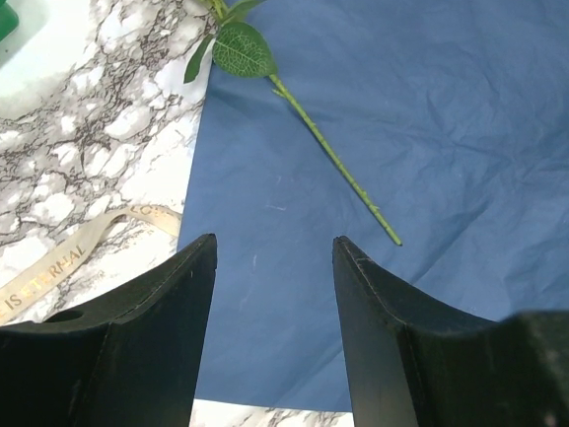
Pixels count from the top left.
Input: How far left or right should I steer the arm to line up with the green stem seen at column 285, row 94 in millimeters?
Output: 3 mm right
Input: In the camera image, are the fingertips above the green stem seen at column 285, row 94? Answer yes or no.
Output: no
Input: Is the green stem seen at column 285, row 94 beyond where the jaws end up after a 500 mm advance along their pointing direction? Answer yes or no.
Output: no
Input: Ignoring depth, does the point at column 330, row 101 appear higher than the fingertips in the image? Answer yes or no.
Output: yes
